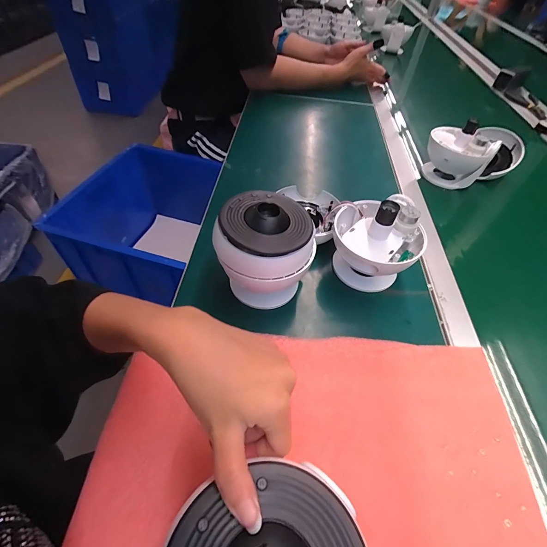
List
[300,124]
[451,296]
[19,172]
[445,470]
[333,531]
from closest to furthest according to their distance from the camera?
[333,531]
[445,470]
[451,296]
[300,124]
[19,172]

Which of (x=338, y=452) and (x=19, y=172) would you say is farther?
(x=19, y=172)

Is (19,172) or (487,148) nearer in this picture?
(487,148)

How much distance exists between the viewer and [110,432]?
11.26 inches

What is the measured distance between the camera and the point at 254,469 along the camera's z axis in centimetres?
17.9

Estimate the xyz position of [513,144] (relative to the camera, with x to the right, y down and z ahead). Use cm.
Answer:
(48.8, -26.2, 62.2)

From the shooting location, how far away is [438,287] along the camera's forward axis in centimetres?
44.1

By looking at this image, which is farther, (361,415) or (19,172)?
(19,172)

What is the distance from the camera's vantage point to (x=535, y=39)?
1592mm

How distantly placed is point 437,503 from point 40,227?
34.20 inches

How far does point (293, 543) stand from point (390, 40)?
1.499 meters

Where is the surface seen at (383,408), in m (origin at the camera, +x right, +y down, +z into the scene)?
(0.114, 0.140, 0.318)

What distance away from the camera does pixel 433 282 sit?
444mm

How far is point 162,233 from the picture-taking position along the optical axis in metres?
1.083

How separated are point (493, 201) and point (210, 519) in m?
1.278

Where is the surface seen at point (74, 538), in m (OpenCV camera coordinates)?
(-0.154, 0.205, 0.236)

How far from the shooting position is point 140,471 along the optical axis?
0.271m

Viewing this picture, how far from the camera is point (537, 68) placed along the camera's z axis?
5.288 ft

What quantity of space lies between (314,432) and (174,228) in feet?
3.094

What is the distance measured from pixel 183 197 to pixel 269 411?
1.002 meters

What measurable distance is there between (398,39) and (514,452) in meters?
1.387

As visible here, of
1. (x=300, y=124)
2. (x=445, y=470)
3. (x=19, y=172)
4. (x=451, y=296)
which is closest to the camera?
(x=445, y=470)

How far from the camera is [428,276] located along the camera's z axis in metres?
0.447
